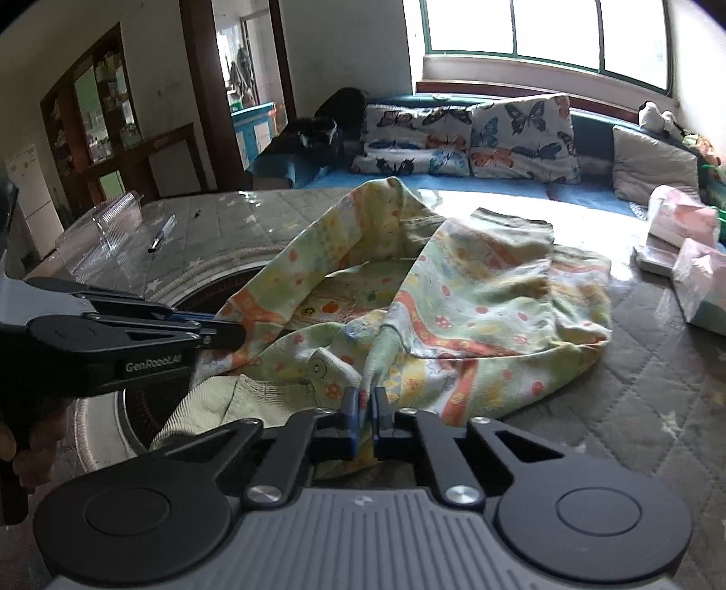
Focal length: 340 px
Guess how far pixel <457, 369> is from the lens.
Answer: About 0.20 meters
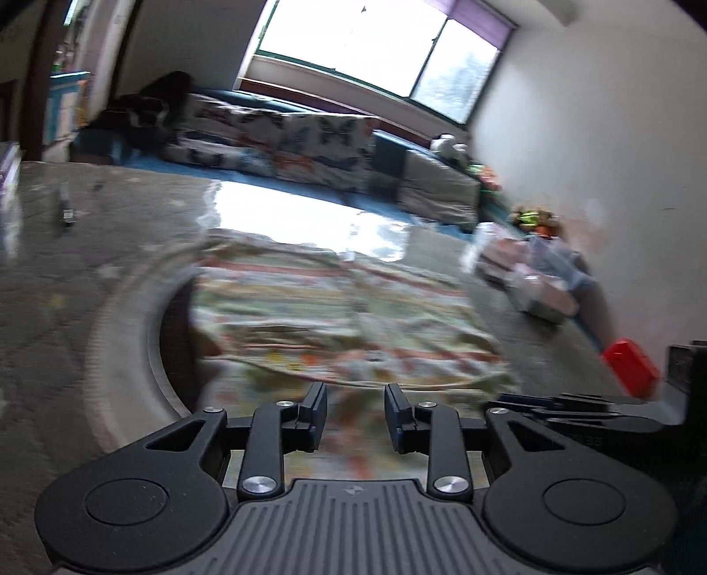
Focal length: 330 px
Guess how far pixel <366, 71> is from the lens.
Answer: About 2.24 meters
